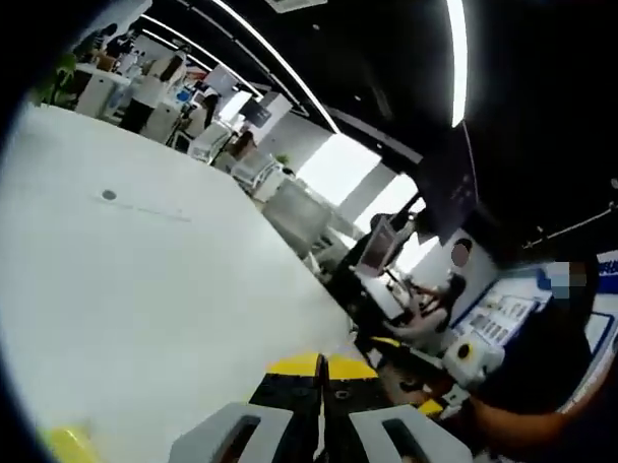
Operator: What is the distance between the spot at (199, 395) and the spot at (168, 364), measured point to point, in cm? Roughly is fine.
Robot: 6cm
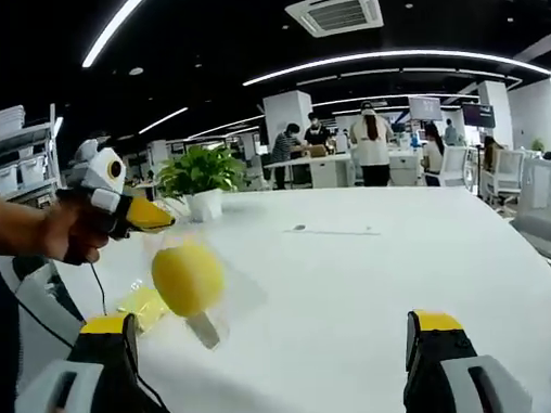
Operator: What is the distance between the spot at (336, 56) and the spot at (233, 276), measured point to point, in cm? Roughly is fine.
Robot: 411cm
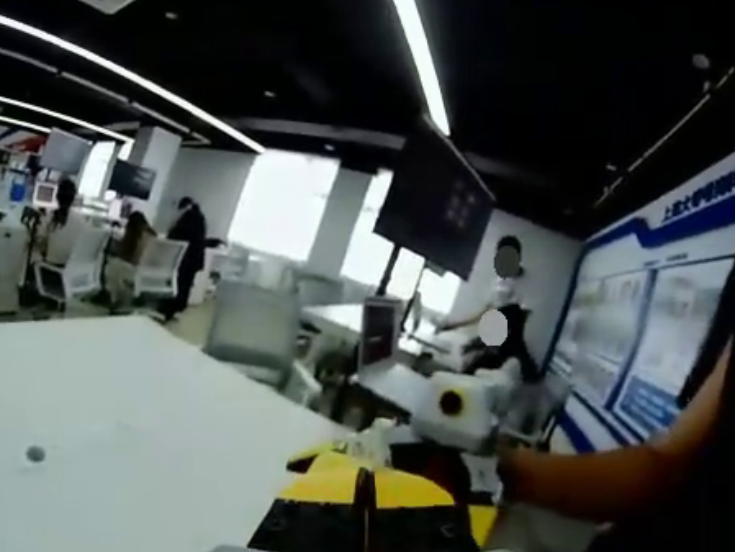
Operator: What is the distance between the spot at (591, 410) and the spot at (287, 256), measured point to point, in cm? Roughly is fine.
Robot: 429cm
